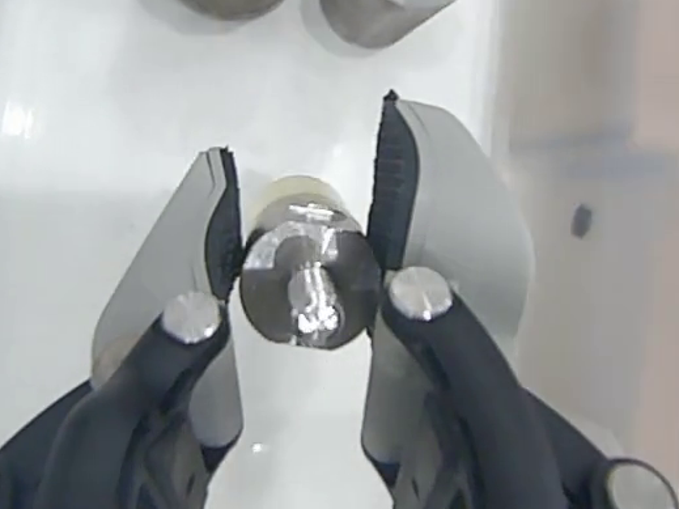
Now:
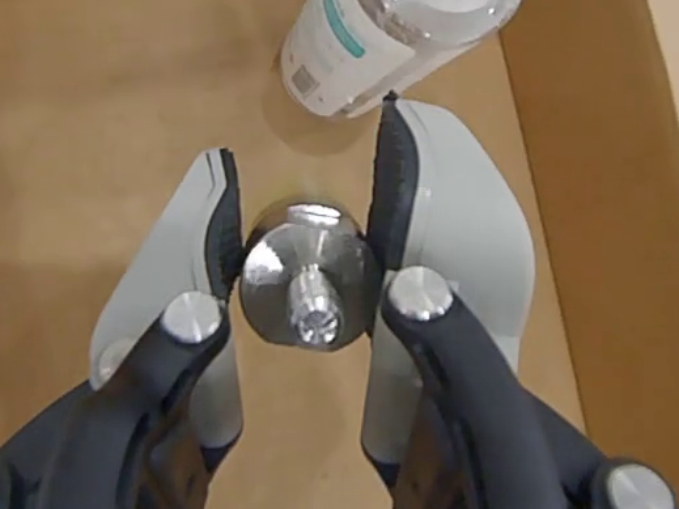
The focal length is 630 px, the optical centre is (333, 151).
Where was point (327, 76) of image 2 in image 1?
out of view
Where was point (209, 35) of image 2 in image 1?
out of view
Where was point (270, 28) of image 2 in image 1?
out of view
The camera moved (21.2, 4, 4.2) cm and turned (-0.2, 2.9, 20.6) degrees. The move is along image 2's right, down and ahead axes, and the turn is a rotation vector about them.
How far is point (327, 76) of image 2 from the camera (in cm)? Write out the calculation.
In image 1: out of view, so can't triangulate
Depth ≈ 18.1 cm
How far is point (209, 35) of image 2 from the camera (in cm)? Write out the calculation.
In image 1: out of view, so can't triangulate
Depth ≈ 21.9 cm
